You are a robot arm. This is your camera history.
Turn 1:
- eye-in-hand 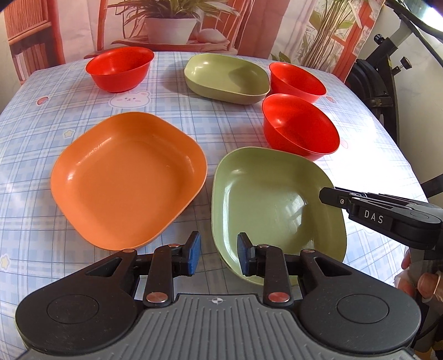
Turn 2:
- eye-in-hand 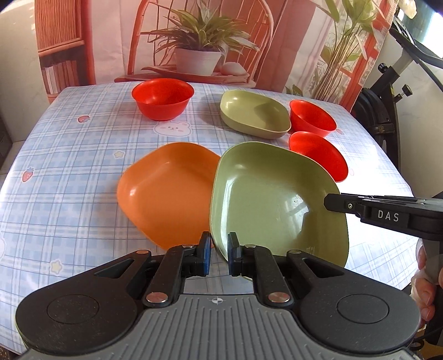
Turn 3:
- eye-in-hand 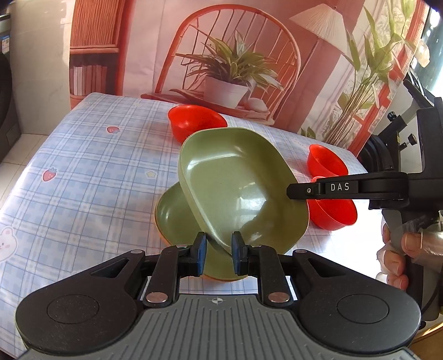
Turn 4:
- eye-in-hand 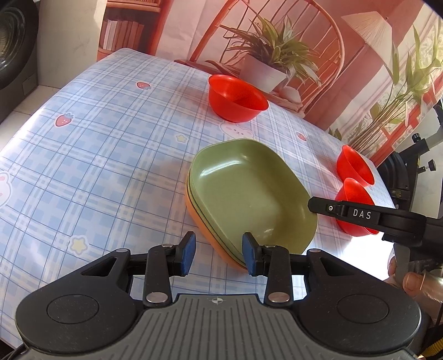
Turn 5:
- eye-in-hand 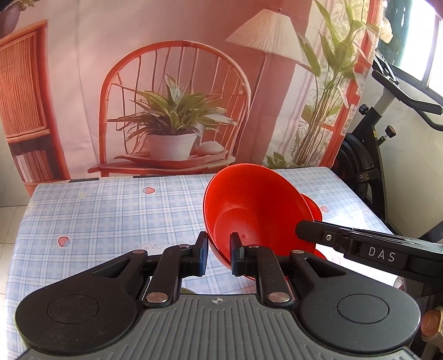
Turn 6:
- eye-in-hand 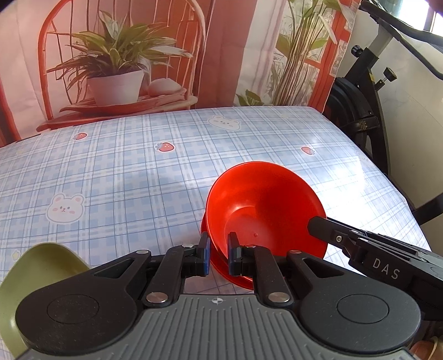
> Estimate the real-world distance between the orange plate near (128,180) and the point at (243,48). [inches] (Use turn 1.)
23.0
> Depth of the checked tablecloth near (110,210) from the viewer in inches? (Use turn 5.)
15.6
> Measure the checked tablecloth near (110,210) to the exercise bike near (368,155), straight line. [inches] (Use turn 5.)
39.1
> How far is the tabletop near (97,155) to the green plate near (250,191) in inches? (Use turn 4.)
7.2
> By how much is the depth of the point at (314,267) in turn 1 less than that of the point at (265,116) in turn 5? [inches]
21.0
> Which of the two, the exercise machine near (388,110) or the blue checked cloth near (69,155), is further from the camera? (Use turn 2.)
exercise machine
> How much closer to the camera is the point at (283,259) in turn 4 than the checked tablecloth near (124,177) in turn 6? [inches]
7.7
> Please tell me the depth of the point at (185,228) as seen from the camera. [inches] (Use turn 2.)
9.5
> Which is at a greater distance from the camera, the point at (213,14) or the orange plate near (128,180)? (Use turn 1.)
point at (213,14)
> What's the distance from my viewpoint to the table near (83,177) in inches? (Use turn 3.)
10.6
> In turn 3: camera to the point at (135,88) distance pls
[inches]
22.0
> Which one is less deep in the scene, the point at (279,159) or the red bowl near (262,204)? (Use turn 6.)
red bowl near (262,204)
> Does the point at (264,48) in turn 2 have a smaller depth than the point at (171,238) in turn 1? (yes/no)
No.
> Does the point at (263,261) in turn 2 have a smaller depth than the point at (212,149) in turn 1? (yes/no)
Yes.
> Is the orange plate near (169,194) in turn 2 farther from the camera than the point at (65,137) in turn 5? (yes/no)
No.
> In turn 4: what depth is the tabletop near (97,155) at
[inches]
8.3
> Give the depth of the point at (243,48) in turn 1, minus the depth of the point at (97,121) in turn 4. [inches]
12.3
